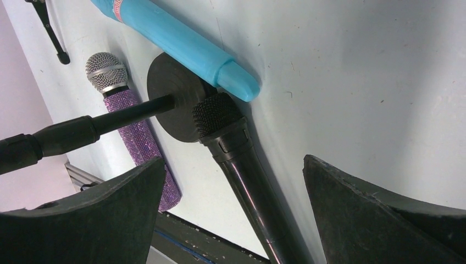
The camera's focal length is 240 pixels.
Out of the black microphone at (220, 120) and the purple microphone at (105, 70), the TCP is closer to the black microphone.
The black round-based stand at (172, 80) is located 149 millimeters from the end effector's fingertips.
